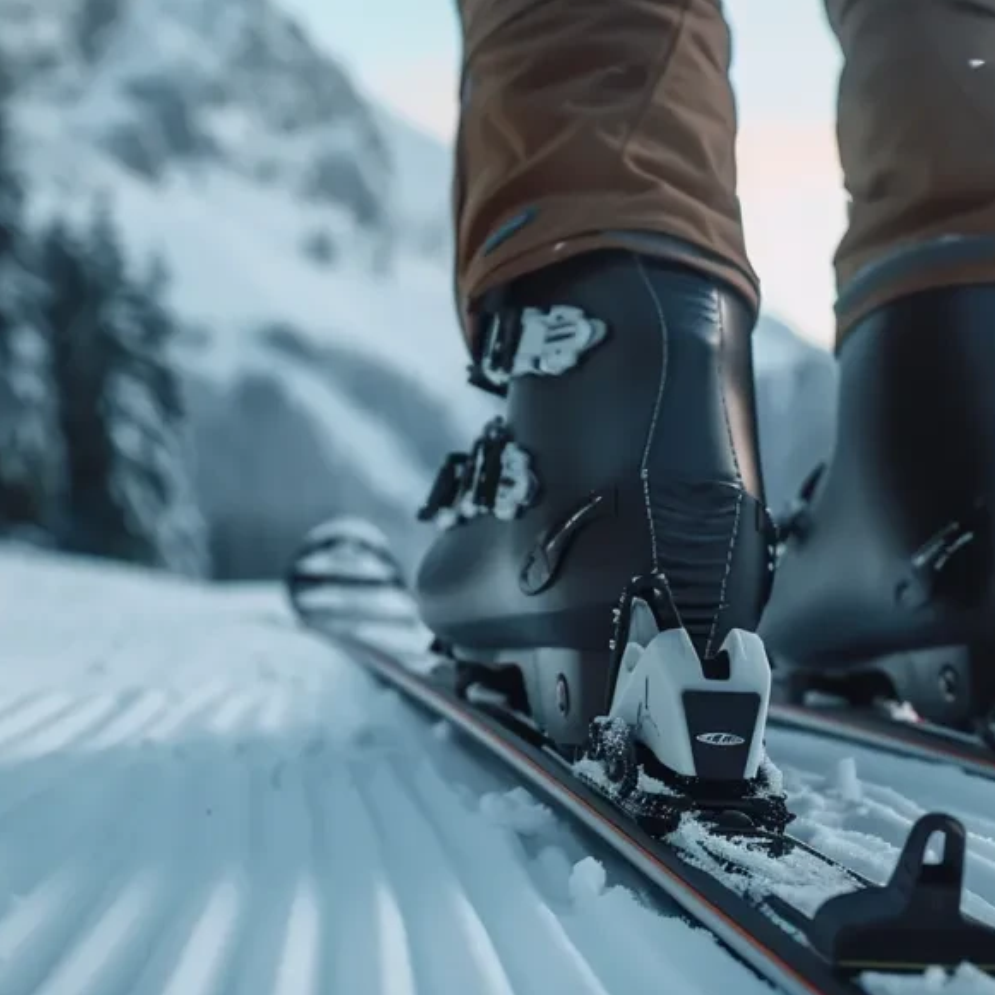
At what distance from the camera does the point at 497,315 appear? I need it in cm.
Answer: roughly 89.2 centimeters
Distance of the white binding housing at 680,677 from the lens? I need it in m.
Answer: roughly 0.699 meters
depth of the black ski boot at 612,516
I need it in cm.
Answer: roughly 79.9 centimeters
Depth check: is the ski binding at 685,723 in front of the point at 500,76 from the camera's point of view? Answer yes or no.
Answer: yes
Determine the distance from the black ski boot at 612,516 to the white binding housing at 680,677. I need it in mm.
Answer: roughly 124 millimeters
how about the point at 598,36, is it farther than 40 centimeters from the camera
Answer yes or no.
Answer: yes
